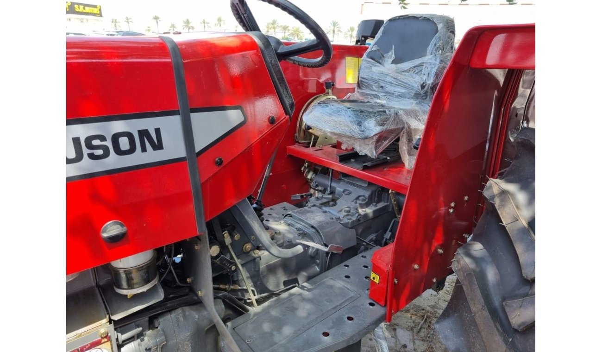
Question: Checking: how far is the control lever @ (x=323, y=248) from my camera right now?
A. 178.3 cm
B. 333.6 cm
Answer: A.

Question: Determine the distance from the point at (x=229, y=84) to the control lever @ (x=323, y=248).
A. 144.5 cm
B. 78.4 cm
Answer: B.

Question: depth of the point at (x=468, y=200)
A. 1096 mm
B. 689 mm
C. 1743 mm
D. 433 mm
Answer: C.

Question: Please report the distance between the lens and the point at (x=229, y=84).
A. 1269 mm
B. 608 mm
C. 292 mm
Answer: A.

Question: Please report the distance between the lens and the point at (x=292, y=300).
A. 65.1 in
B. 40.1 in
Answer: A.

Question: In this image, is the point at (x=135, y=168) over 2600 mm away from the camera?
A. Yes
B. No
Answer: B.

